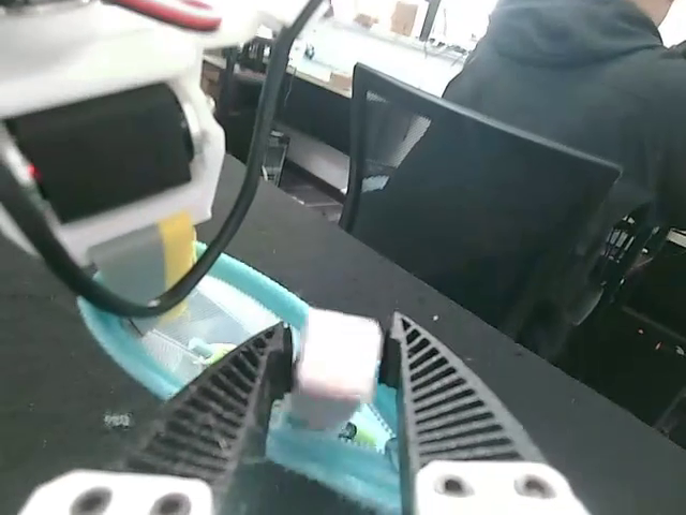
**dist the spot at pixel <74, 303> to the spot at pixel <656, 465> in cm? Number only.**
42.0

**Depth to the spot at pixel <41, 384>, please. (in cm) Number only.**
27.3

**Tell me which of the spot at pixel <475, 291> and the spot at pixel <360, 396> is more distant from the lens.**
spot at pixel <475, 291>

**Find out if the spot at pixel <74, 303> is farther than 50 centimeters from the camera**
No

**In this picture, how far from the camera is the spot at pixel <656, 465> in cm? Number only.**
34.0

**How far apart are the spot at pixel <545, 218> and the spot at pixel <41, 384> in real space, point to point in cm? Number only.**
62.2

**Give the 3D distance separating the spot at pixel <475, 291> and the spot at pixel <360, 396>. (in cm) Number only.**
69.5

